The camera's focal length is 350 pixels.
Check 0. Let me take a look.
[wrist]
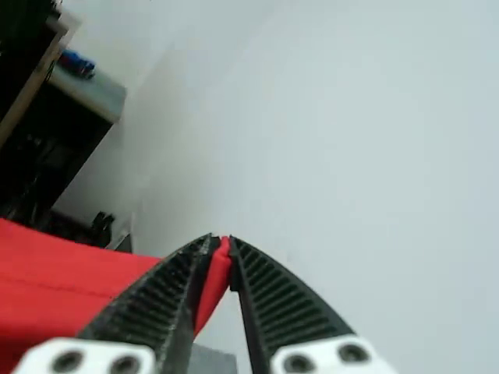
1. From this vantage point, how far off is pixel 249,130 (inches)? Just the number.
35.2
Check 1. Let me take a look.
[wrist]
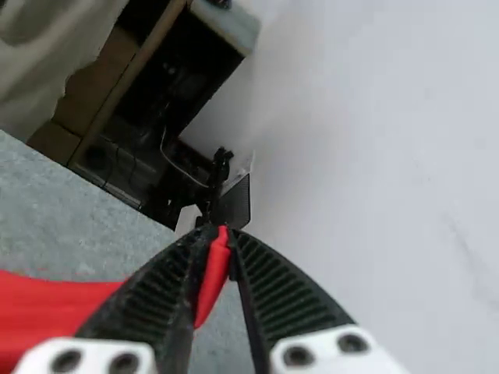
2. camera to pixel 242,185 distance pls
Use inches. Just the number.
45.5
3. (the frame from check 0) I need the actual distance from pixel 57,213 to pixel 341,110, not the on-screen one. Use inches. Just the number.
46.1
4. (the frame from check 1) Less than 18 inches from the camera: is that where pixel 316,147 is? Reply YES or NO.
NO.
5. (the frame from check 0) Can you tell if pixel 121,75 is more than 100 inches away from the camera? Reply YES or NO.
NO.
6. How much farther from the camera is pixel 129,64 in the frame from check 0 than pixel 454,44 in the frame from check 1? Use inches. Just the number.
24.1
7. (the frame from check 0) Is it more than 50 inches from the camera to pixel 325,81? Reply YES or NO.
NO.
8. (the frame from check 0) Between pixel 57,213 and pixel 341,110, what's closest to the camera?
pixel 341,110
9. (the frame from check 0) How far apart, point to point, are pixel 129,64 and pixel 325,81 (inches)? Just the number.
32.4
